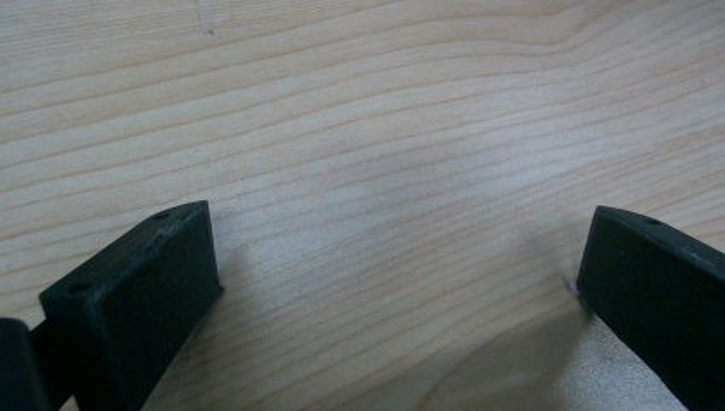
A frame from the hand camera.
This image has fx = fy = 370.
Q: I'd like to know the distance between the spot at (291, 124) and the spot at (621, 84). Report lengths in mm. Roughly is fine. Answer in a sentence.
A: It's about 116 mm.
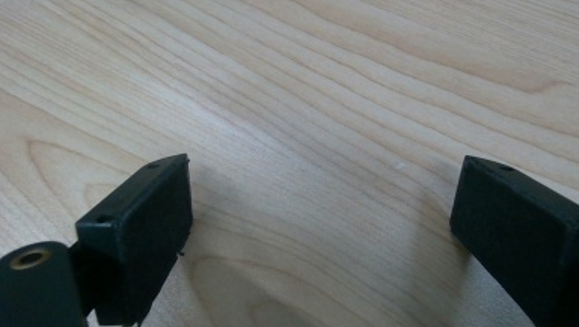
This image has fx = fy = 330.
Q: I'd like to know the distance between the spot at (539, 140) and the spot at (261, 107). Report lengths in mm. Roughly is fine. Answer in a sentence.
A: It's about 100 mm.
